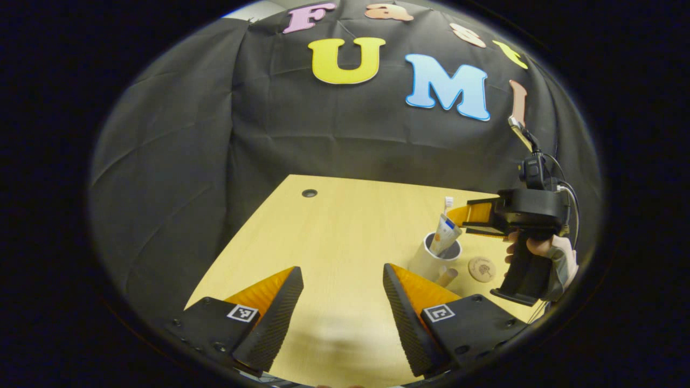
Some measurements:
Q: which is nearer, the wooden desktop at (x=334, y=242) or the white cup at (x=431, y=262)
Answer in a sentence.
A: Depth-wise, of the wooden desktop at (x=334, y=242) and the white cup at (x=431, y=262), the nearer is the white cup.
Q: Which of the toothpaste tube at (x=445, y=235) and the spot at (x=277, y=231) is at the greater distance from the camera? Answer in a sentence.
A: Of the toothpaste tube at (x=445, y=235) and the spot at (x=277, y=231), the camera is farther from the spot at (x=277, y=231).
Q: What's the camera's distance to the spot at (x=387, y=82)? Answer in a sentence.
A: The distance between the lens and the spot at (x=387, y=82) is 557 mm.
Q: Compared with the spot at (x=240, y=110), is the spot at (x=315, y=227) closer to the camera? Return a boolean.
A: true
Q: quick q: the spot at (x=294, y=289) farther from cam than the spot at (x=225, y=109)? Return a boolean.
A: false
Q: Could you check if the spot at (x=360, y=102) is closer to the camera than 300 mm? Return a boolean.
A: false
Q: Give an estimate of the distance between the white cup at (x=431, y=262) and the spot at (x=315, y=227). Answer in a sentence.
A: A straight line from the white cup at (x=431, y=262) to the spot at (x=315, y=227) would be 318 mm long.
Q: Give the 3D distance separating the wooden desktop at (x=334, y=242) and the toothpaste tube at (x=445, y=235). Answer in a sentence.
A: The distance separating the wooden desktop at (x=334, y=242) and the toothpaste tube at (x=445, y=235) is roughly 264 mm.
